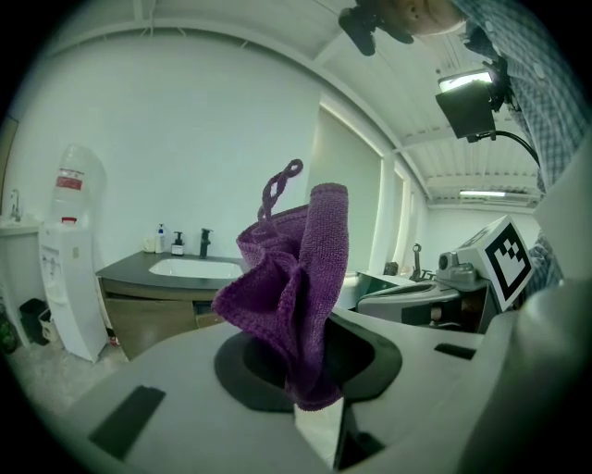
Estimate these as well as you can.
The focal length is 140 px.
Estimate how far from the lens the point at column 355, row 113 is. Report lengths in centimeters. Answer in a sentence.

From the lens, the point at column 355, row 113 is about 145.5 cm away.

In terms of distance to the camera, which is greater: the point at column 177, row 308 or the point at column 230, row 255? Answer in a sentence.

Comparing the point at column 177, row 308 with the point at column 230, row 255, the object at greater depth is the point at column 230, row 255.

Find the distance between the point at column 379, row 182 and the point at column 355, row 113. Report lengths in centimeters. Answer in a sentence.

The actual distance between the point at column 379, row 182 and the point at column 355, row 113 is close to 118.6 cm.

